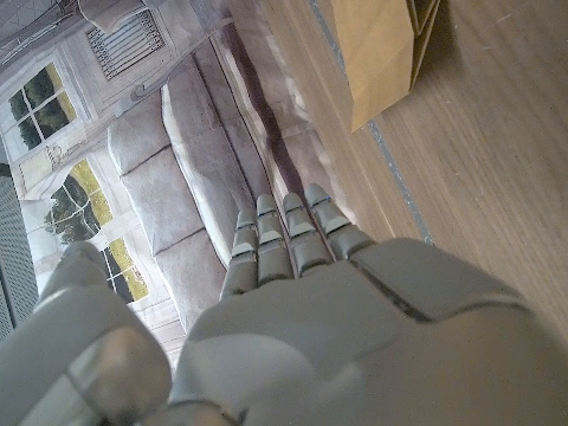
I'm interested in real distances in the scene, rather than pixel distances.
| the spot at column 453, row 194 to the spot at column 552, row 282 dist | 8.1 cm |
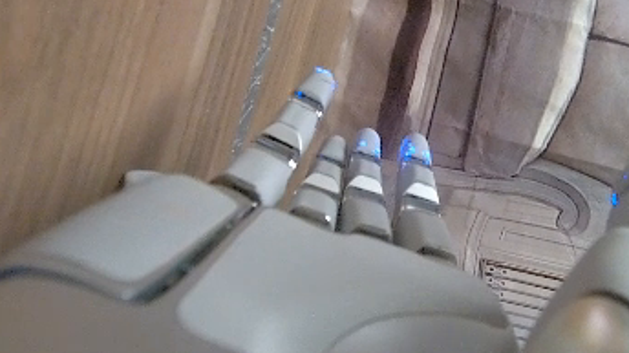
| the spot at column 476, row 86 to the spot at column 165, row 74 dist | 37.9 cm |
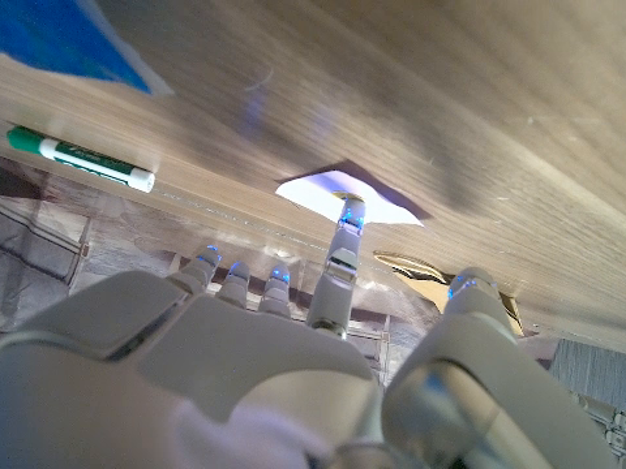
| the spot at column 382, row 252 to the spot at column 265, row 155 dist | 20.6 cm |
